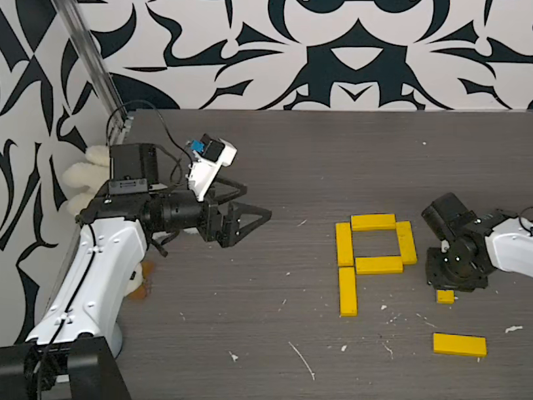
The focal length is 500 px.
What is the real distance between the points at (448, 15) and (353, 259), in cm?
56.0
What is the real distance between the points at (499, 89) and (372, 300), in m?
0.627
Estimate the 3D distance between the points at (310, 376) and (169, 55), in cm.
75.9
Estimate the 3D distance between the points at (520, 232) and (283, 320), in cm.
47.2
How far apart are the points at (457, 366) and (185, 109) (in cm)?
86.1
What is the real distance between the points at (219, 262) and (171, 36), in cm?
51.3
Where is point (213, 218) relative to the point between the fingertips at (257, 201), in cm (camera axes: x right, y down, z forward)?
-5.1, 1.8, -8.6
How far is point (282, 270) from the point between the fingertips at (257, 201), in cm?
22.1
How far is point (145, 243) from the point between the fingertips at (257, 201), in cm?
22.4
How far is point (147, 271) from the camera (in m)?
0.951
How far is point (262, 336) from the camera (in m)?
0.894
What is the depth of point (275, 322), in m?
0.906
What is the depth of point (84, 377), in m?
0.416
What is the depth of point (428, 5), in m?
1.047
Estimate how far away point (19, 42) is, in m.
0.895
